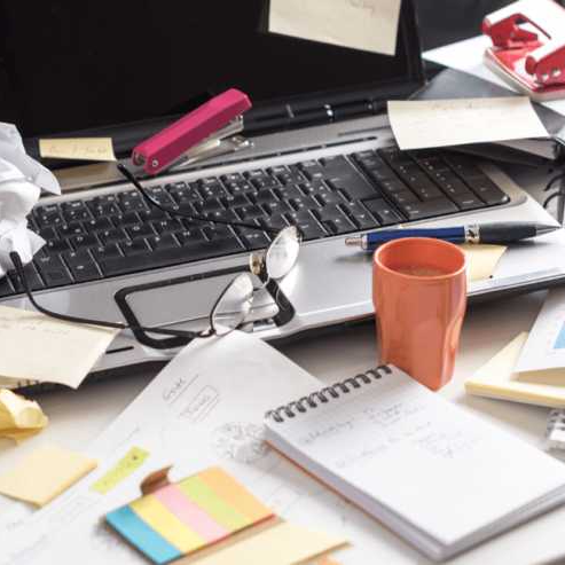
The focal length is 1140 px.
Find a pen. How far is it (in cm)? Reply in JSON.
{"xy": [457, 234], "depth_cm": 70.9}
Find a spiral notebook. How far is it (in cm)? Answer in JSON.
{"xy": [416, 461], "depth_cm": 57.6}
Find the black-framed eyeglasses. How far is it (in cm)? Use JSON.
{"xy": [234, 289], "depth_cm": 67.6}
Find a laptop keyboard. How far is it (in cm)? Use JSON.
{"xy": [253, 203], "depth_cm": 77.5}
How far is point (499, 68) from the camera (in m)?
0.894
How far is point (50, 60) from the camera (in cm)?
82.4
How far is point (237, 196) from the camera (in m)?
0.783
